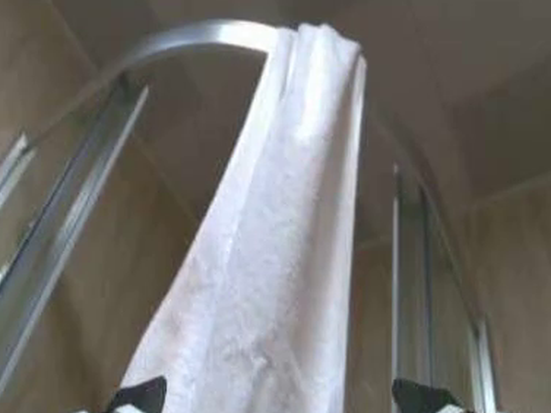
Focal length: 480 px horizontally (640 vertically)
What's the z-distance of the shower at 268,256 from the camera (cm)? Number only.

48.5

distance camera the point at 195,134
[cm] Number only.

142.7

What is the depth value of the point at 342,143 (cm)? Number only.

66.2

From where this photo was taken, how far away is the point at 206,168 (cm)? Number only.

147.8

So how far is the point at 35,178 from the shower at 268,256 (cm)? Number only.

84.8

